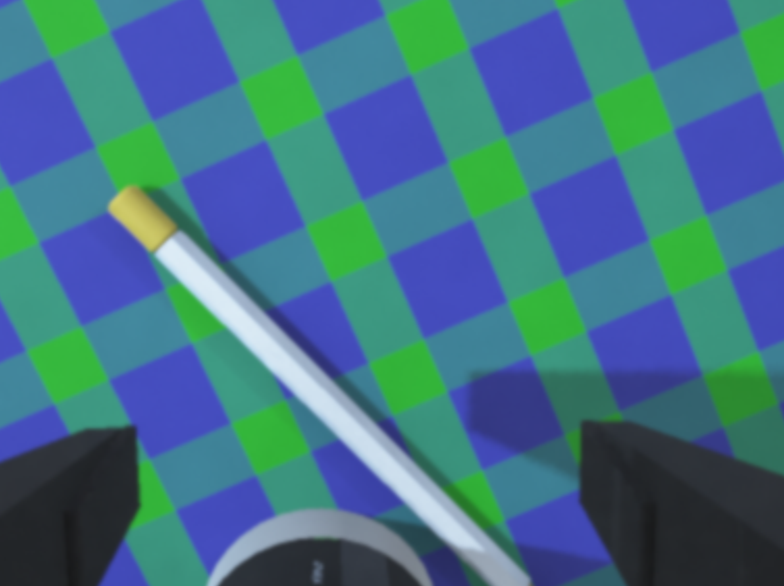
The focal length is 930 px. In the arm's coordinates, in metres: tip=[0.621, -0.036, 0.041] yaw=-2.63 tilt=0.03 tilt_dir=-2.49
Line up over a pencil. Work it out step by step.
Pencil: at (325, 397)
Where the gripper would land: (348, 344)
Error right in the picture ≈ -0.005 m
Error up in the picture ≈ -0.010 m
Picture right, in the arm's axes = (cos(yaw), sin(yaw)) = (cos(-2.63), sin(-2.63)) = (-0.872, -0.490)
Picture up, in the arm's axes = (-sin(yaw), cos(yaw)) = (0.490, -0.872)
Move = error right * picture right + error up * picture up = -0.005 * (-0.872, -0.490) + (-0.010) * (0.490, -0.872) = (-0.001, 0.011) m
Goal = tip + move = (0.621, -0.036) + (-0.001, 0.011) = (0.620, -0.025) m
Distance to move = sqrt((-0.001)^2 + 0.011^2) = 0.011 m
Lined up before the move (within 0.02 m)? 0.011 < 0.02, so yes
